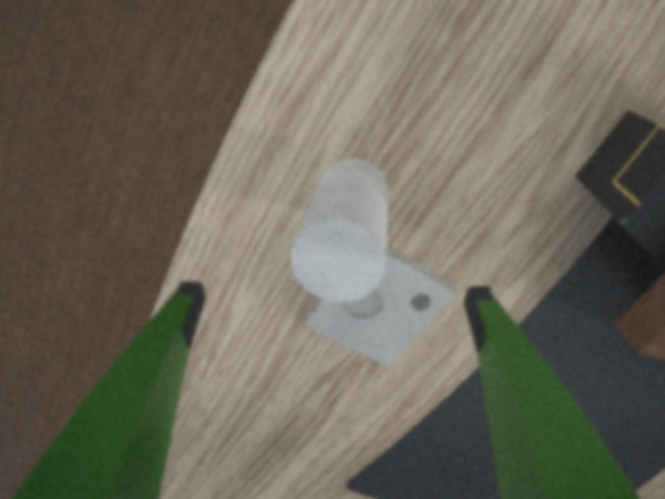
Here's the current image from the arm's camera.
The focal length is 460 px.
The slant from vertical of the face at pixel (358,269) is 90°.
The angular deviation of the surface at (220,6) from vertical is 90°.
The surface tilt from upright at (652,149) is 0°.
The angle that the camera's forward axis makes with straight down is 30°.
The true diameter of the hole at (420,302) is 1.1 cm.
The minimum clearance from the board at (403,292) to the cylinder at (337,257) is 0.6 cm.
